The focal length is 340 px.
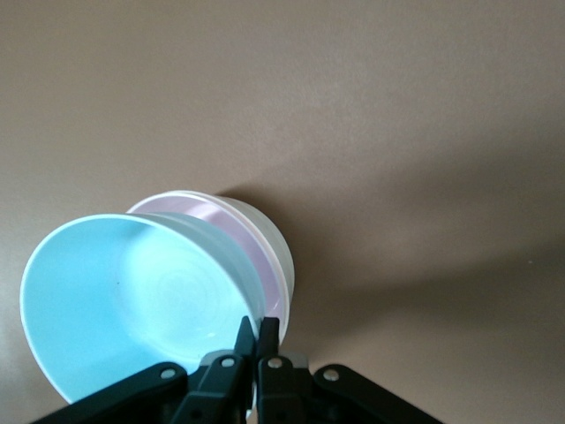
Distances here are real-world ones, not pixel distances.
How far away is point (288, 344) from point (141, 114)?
0.20 metres

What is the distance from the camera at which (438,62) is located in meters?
0.18

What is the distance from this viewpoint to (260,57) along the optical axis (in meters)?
0.21

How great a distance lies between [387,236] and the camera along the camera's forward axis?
20.4cm

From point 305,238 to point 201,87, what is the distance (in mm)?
122

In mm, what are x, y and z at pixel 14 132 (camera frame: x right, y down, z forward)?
(-239, -71, 299)

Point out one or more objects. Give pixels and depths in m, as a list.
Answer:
- pink bowl (243,232): 0.206 m
- white bowl (275,243): 0.210 m
- blue bowl (132,301): 0.198 m

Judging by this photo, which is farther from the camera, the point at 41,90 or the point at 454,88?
the point at 41,90

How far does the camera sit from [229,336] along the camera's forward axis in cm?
19.4

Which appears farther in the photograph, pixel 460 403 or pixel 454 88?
pixel 460 403

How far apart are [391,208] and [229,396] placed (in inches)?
5.53

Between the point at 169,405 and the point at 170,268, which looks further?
the point at 170,268

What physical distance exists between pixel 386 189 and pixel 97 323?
178 millimetres

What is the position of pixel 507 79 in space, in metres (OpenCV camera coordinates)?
(0.111, -0.067, 0.169)

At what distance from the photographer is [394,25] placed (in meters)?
0.18

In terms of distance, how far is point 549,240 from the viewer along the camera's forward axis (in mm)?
175

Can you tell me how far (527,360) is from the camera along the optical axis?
189mm

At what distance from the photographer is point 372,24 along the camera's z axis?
0.19m
